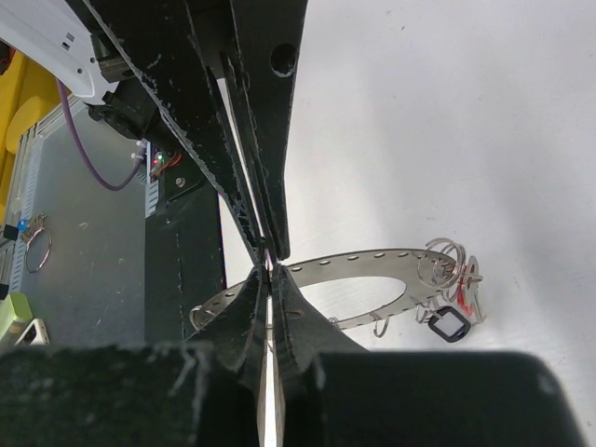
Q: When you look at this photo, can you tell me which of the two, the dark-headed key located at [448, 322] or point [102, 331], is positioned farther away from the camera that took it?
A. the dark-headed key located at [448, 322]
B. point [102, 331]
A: B
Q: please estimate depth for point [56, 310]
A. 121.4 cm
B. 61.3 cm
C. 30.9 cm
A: B
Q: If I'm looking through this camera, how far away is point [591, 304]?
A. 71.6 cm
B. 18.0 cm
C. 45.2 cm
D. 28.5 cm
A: D
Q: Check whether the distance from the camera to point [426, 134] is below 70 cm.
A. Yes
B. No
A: A
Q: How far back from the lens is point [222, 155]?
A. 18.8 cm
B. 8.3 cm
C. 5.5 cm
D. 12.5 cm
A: D
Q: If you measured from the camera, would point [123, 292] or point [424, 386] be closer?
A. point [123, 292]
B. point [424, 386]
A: B
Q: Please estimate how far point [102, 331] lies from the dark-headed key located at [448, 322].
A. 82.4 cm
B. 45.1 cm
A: B
